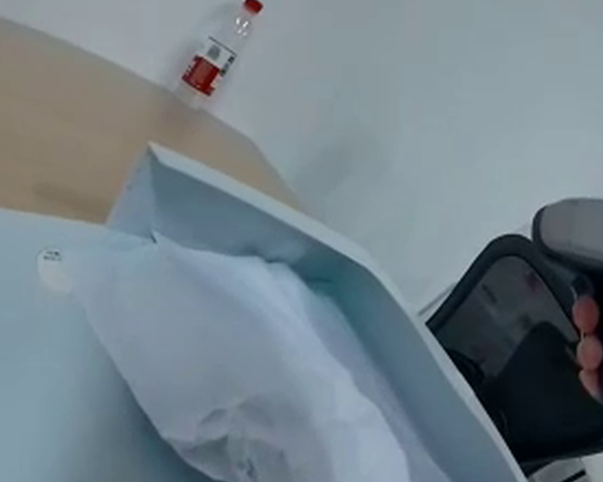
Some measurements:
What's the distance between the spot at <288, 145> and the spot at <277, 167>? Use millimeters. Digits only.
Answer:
61
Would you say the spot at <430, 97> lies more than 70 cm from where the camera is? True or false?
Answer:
true
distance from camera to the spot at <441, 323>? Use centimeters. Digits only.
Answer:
72.8
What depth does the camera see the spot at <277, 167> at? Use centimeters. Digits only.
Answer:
85.4
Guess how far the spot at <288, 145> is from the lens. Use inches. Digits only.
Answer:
32.6
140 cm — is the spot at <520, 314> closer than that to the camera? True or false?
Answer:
true
